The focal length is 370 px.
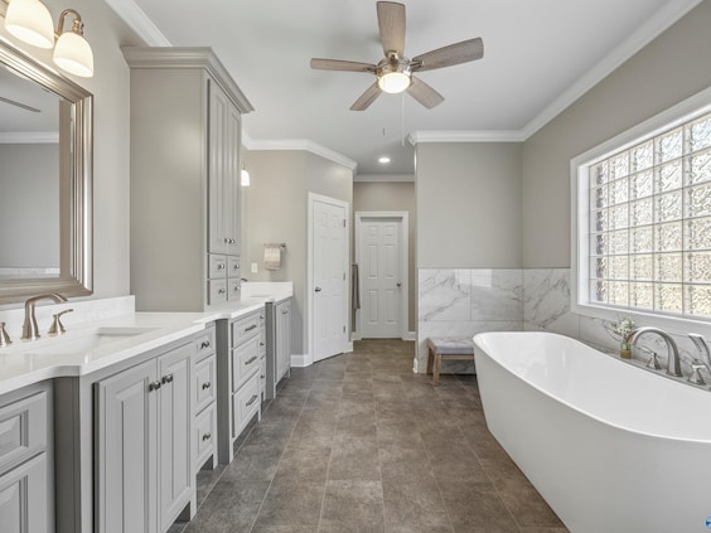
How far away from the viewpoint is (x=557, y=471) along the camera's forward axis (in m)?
1.61

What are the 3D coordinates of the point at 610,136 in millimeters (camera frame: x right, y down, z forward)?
(1868, -949, 2728)

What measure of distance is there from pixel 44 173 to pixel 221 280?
1.12m

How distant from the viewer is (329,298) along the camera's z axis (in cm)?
489

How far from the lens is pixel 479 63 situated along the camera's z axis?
2781 millimetres

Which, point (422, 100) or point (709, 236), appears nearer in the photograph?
point (709, 236)

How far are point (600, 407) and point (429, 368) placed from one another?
196 centimetres

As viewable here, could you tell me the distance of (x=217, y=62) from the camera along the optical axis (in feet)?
7.60

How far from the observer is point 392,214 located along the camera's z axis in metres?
6.15

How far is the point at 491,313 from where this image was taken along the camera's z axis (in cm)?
418

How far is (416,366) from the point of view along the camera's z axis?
423cm

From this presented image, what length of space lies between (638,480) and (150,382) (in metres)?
1.74

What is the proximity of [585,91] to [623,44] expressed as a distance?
1.73 feet

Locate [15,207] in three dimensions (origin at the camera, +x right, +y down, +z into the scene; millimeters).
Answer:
(-1347, -235, 1464)

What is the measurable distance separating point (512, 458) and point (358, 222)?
4547 millimetres

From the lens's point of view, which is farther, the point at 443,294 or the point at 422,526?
the point at 443,294

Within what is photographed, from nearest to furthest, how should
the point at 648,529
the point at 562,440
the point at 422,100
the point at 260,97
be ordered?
the point at 648,529 < the point at 562,440 < the point at 422,100 < the point at 260,97

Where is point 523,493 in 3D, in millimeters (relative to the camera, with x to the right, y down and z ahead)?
(887, 1196, 1969)

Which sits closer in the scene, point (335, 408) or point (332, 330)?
point (335, 408)

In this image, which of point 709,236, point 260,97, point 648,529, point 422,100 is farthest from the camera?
point 260,97

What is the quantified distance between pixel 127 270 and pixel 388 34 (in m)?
2.05

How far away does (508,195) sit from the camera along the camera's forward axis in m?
4.21

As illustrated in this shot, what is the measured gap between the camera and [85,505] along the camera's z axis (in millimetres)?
1060
